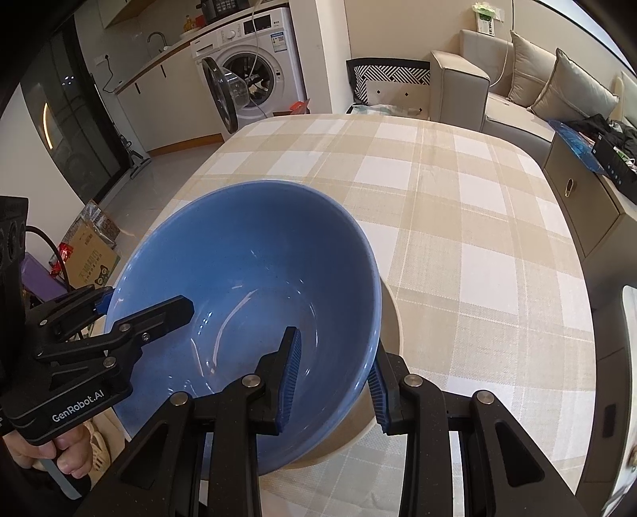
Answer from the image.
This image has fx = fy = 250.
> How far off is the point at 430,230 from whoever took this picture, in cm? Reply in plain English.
The point at 430,230 sits 26.4 centimetres from the camera.
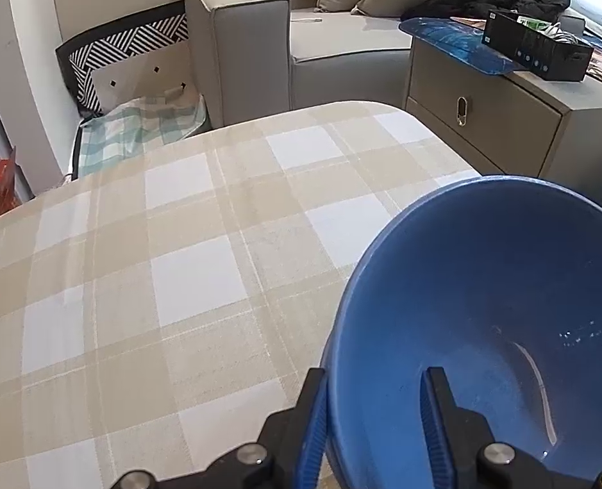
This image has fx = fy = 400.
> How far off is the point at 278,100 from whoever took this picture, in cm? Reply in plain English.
The point at 278,100 sits 97.7 centimetres from the camera.
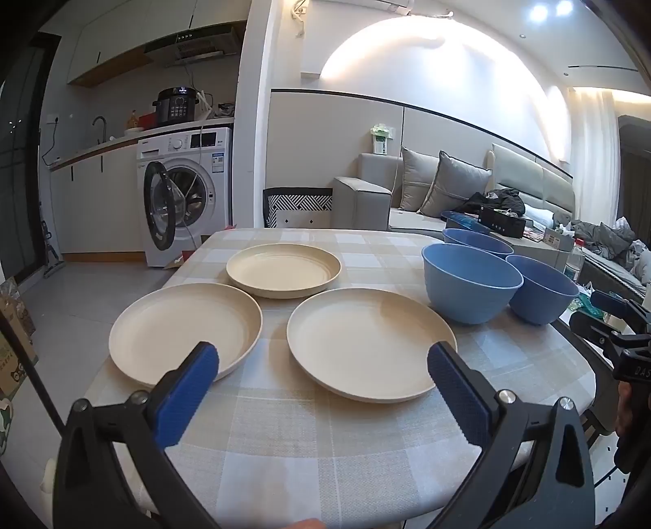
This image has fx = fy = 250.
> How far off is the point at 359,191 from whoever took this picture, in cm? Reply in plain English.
The point at 359,191 sits 113.3 centimetres from the camera.
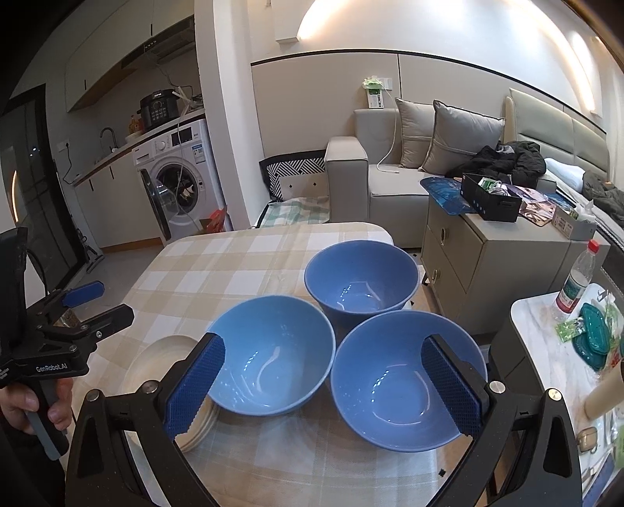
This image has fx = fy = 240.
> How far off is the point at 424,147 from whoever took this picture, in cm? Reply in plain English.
The point at 424,147 sits 121.7 centimetres from the camera.
